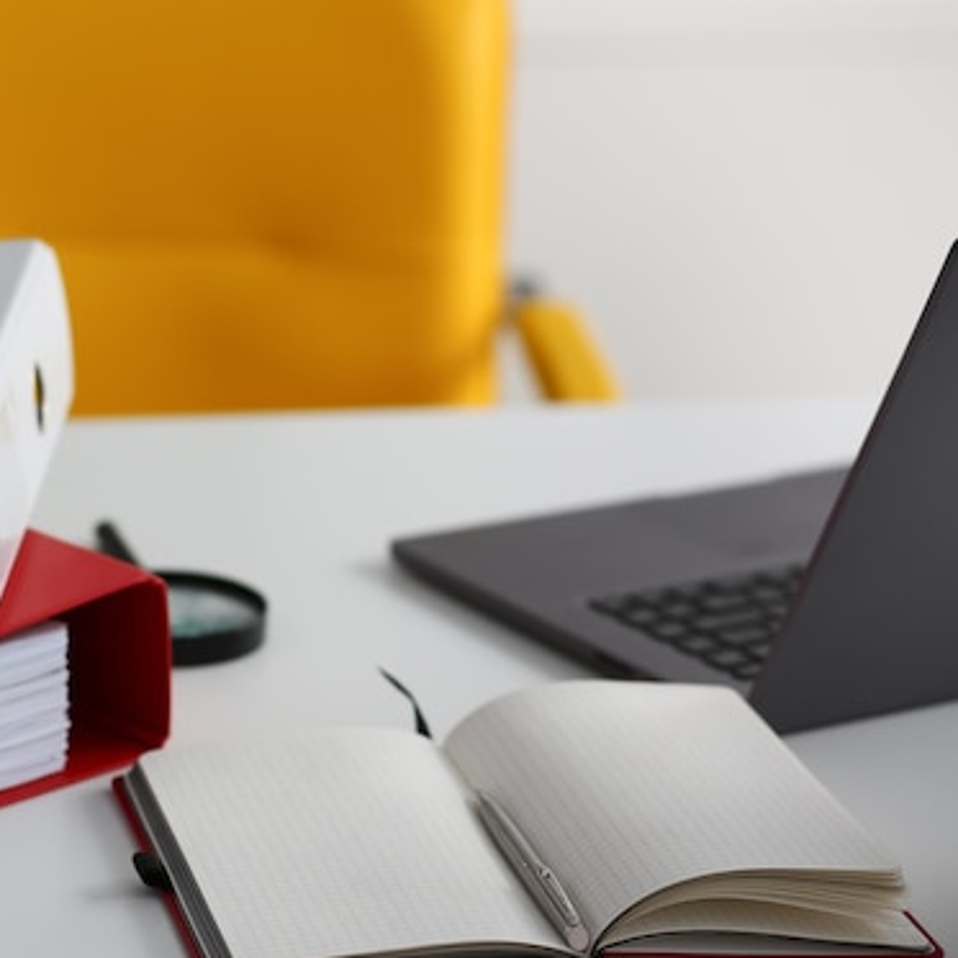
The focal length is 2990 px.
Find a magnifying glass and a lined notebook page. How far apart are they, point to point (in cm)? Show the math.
Magnifying glass: pixel (201, 609), depth ≈ 134.9 cm
Lined notebook page: pixel (656, 789), depth ≈ 110.0 cm
Gap across the image ≈ 17.4 cm
Depth gap = 134.9 - 110.0 = 24.9 cm
Total distance = √(gap across the image² + depth gap²) = √(17.4² + 24.9²) = 30.4 cm
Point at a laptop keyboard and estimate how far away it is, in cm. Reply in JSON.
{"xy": [712, 617], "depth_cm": 133.5}
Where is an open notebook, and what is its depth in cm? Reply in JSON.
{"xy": [512, 851], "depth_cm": 109.3}
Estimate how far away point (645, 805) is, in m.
1.090
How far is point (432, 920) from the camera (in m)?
1.037
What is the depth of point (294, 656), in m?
1.320
